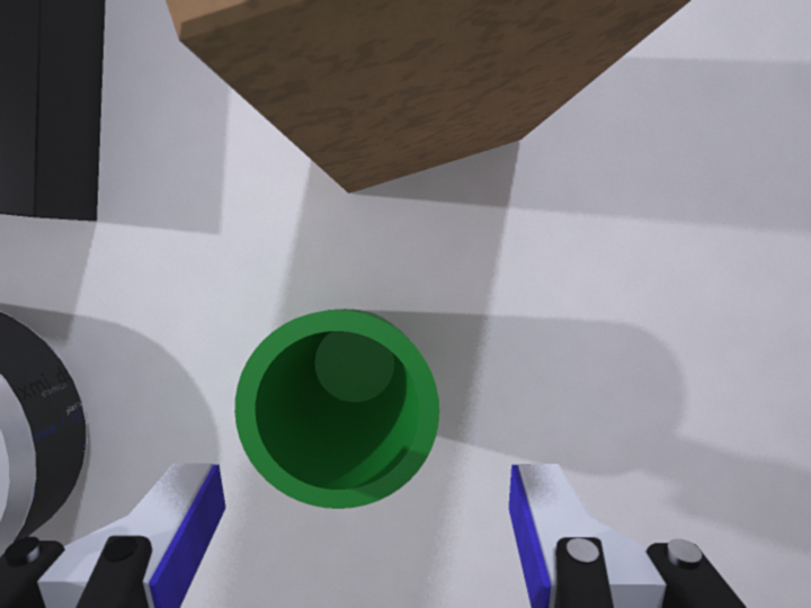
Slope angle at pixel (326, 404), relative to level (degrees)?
about 82 deg
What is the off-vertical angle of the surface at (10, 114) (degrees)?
about 90 deg
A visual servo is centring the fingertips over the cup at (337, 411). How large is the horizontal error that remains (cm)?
about 1.1 centimetres
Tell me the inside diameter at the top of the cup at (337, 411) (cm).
about 3.9 centimetres
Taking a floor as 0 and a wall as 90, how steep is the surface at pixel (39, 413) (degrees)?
about 90 deg
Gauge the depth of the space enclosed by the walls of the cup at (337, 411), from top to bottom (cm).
about 5.1 centimetres
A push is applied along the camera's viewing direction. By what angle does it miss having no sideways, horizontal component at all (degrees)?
about 7 deg
